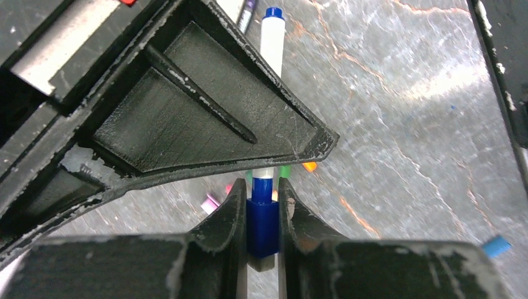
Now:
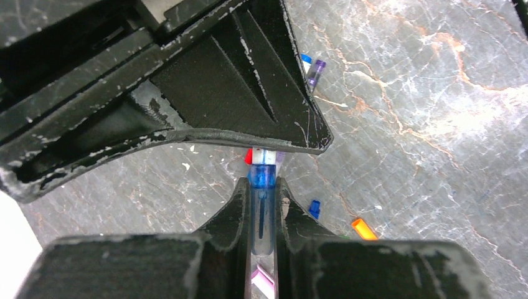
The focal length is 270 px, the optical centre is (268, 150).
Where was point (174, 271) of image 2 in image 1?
on the gripper
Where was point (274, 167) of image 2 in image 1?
moved
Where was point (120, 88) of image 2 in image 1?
moved
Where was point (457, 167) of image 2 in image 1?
[387, 90]
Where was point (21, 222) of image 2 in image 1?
out of view
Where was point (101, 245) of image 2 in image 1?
on the gripper
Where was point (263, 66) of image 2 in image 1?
moved
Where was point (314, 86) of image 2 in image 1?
[253, 9]
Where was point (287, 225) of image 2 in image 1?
on the gripper
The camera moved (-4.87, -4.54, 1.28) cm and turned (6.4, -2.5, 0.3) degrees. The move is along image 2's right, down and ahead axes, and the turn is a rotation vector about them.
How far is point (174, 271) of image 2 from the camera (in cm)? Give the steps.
In image 1: it moves with the camera, so can't triangulate
Estimated depth ≈ 3.3 cm
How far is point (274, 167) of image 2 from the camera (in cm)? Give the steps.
In image 1: it moved, so can't triangulate
Estimated depth ≈ 12.8 cm
